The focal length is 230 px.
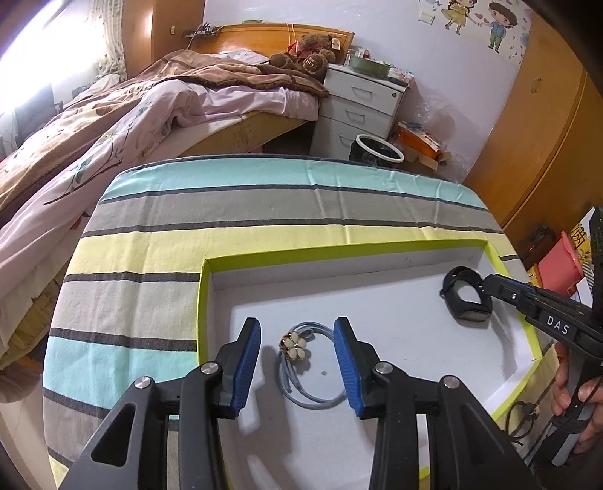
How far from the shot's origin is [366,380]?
73mm

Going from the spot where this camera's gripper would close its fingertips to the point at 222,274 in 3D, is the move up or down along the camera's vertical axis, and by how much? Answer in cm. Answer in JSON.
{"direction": "up", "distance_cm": 2.8}

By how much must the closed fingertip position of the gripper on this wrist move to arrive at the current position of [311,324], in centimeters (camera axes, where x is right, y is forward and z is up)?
(0.8, 1.7, -0.5)

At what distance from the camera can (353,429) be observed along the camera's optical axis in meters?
0.110

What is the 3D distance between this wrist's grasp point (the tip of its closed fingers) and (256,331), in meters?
0.029

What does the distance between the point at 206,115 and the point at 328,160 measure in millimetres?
549

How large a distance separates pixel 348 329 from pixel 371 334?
55 mm

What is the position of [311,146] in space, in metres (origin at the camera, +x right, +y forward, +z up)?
(0.072, 1.216, 0.676)

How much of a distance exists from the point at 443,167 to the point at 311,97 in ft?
3.331

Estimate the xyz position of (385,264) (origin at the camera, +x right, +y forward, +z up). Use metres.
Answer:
(0.069, 0.177, 0.000)

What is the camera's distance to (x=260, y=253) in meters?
0.139

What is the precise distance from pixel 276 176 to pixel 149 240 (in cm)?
14.5

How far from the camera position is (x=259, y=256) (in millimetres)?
140

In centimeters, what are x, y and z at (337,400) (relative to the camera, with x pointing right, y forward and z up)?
(2.3, 12.1, -8.2)

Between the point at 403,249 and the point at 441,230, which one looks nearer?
the point at 403,249

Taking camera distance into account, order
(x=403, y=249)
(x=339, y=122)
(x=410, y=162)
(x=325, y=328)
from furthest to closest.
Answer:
(x=410, y=162) > (x=339, y=122) > (x=403, y=249) > (x=325, y=328)

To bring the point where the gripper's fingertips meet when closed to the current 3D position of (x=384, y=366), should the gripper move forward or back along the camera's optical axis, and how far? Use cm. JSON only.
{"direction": "back", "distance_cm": 5.3}

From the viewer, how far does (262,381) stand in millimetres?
122

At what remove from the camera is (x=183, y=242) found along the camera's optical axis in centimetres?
17.3

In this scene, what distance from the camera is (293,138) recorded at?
1.286 m

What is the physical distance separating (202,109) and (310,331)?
0.716 metres

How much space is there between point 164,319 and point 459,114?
1709mm

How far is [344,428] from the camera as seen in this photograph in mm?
110

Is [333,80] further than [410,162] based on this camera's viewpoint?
No

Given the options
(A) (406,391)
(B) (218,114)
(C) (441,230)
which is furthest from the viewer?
(B) (218,114)

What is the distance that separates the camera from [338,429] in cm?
11.0
